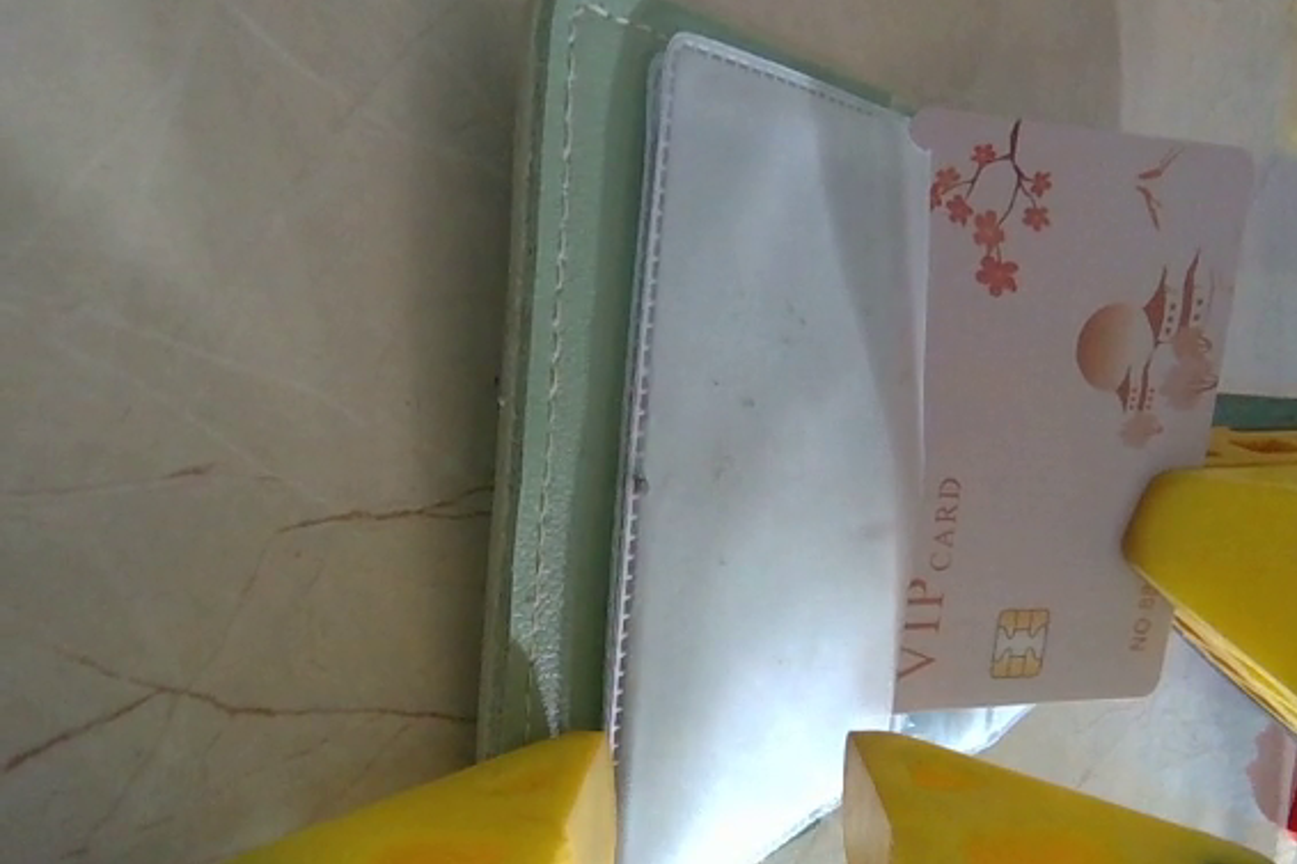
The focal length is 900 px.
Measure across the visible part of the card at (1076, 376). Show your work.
Physical size ≈ 8.6 cm
Opposite edges: (1067, 698), (1083, 132)
Size in pixels = √((1083 - 1067)² + (698 - 132)²) = 566 px
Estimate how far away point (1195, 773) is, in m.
0.297
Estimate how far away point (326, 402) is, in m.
0.075
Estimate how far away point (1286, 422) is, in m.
0.188
